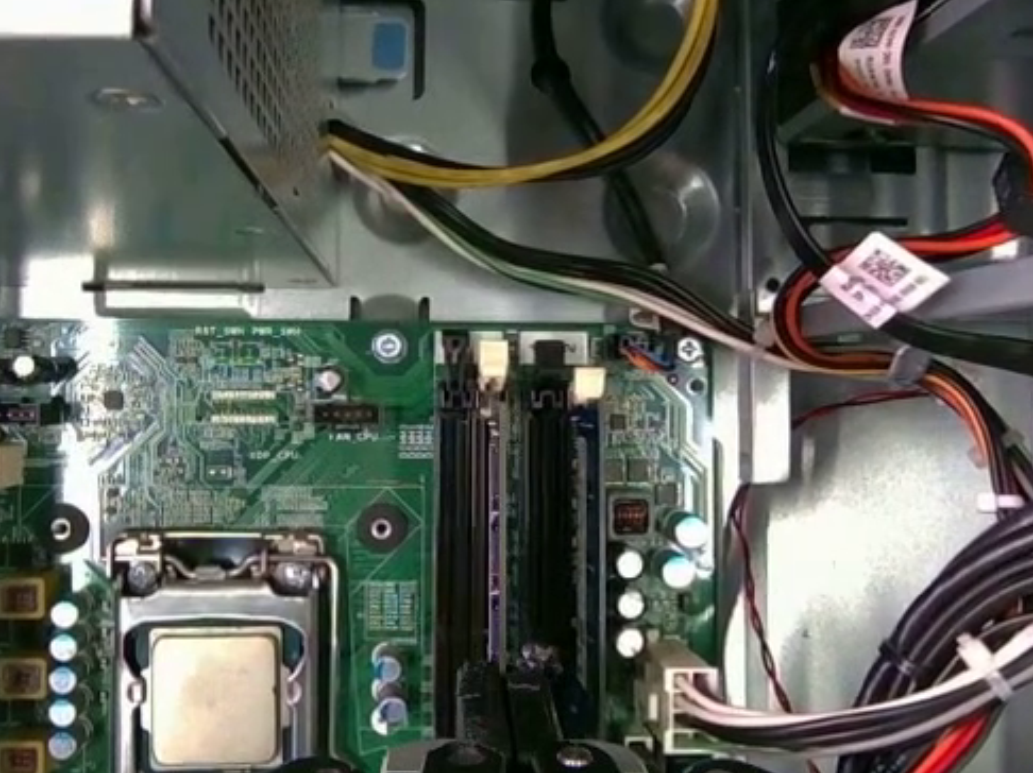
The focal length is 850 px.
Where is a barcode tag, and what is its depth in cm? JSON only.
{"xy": [872, 49], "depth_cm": 15.0}
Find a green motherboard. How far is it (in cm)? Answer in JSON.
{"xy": [52, 527], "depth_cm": 19.8}
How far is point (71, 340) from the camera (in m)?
0.200
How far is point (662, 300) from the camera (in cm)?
20.0
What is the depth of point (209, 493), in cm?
20.0
